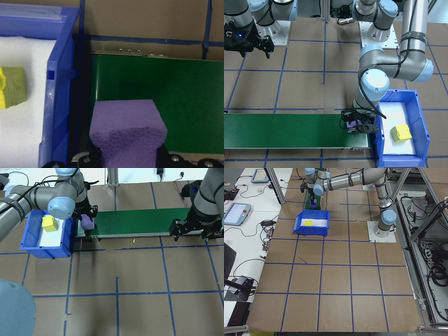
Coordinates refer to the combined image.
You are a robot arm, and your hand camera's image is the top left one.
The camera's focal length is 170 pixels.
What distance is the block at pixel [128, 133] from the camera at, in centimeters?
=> About 13.0 cm.
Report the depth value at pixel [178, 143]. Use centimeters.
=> About 24.1 cm.
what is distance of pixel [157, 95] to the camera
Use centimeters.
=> About 23.5 cm.
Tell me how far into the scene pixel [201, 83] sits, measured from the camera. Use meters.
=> About 0.234 m.
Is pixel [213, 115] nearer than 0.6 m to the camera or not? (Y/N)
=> Y.
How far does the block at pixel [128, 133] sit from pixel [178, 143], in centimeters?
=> About 14.7 cm.
